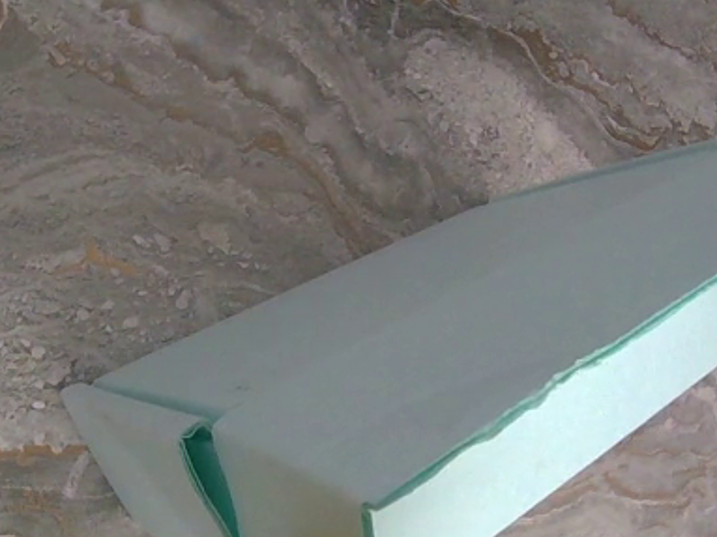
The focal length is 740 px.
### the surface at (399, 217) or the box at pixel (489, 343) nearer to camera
That's the box at pixel (489, 343).

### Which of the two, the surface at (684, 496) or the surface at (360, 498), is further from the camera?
The surface at (684, 496).

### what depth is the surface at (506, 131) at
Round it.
It's about 27 centimetres away.

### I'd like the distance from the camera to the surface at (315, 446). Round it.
Somewhere near 9 centimetres.

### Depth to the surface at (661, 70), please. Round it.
About 32 centimetres.

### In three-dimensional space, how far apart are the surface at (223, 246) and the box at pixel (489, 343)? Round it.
About 12 centimetres, straight-line.

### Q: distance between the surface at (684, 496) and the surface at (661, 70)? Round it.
About 18 centimetres, straight-line.

